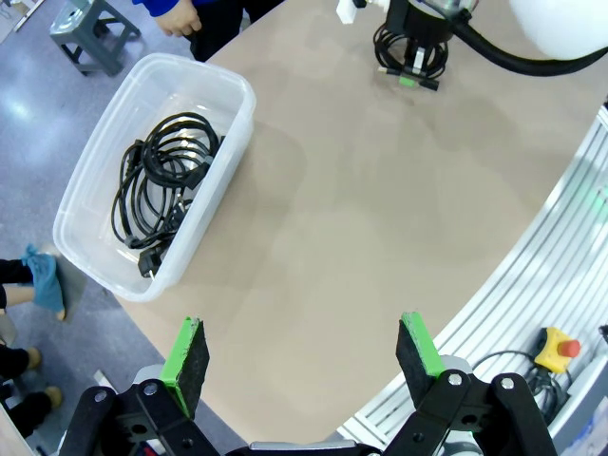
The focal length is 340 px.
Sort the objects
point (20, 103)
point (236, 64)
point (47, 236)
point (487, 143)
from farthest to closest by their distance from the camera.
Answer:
point (20, 103) → point (47, 236) → point (236, 64) → point (487, 143)

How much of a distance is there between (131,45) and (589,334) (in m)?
2.37

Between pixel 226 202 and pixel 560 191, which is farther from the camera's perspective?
pixel 560 191

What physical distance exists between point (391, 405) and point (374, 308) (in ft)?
0.88

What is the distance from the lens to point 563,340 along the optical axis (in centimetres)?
53.6

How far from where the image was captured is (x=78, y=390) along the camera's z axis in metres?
1.42

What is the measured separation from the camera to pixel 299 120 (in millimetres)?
529

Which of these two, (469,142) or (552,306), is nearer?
(469,142)

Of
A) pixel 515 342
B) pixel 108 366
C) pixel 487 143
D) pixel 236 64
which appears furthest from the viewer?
pixel 108 366

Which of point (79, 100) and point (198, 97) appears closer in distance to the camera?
point (198, 97)

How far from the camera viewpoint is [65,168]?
1.55m

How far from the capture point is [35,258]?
135.3 centimetres

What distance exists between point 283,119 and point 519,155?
15.93 inches

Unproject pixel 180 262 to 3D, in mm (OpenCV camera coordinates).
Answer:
(-170, 40, 459)

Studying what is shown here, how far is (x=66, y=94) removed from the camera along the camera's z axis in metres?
1.61

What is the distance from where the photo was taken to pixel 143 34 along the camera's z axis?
160.9cm

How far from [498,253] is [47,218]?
6.627 feet

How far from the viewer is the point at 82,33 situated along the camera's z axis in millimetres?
1214

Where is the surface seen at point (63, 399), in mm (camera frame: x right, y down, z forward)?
(-1336, 920, 1424)

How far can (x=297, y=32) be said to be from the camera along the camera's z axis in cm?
54.8

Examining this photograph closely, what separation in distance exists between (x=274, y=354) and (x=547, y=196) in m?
0.53

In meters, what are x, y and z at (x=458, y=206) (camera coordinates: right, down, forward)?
(0.241, -0.043, 0.497)

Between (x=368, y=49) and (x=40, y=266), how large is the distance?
1.72m
